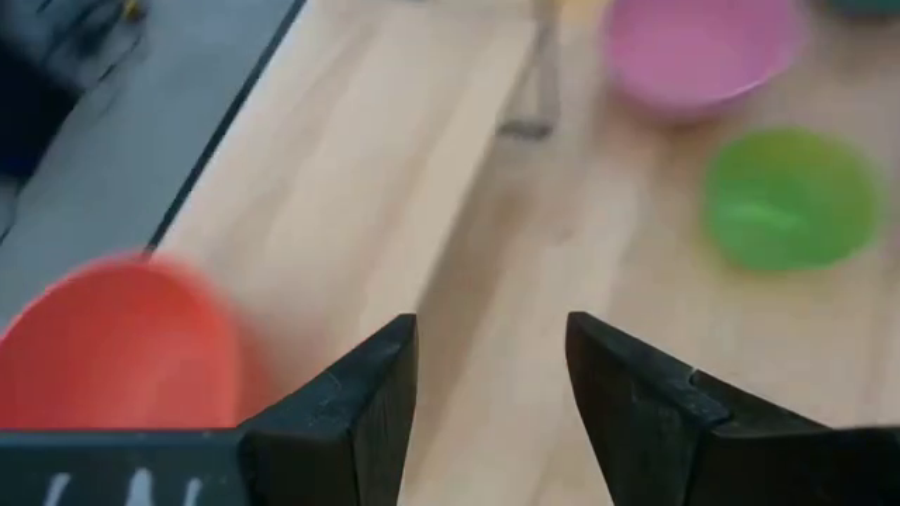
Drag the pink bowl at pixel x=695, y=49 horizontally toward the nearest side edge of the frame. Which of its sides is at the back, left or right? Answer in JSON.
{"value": "left"}
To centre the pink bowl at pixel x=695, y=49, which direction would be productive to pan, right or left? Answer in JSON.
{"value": "right"}
